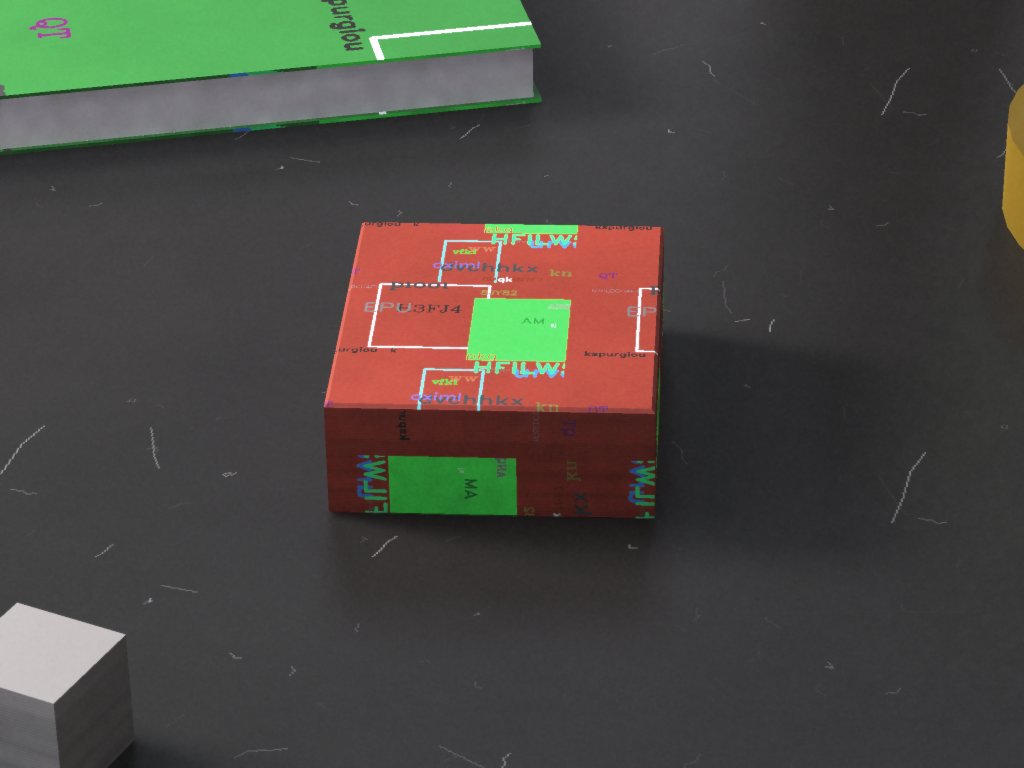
How far away does the box at x=498, y=372 sit from the point where this was shot?
(a) 1337 mm (b) 747 mm
Answer: (b) 747 mm
how far is it the point at x=512, y=542 to the box at x=498, y=372
(a) 88 mm (b) 57 mm (c) 134 mm (d) 37 mm
Answer: (d) 37 mm
What depth does the camera see the point at x=827, y=468 at?
(a) 1660 mm (b) 764 mm
Answer: (b) 764 mm
Give me the depth of the point at x=767, y=677.
(a) 3356 mm (b) 696 mm (c) 1529 mm
Answer: (b) 696 mm
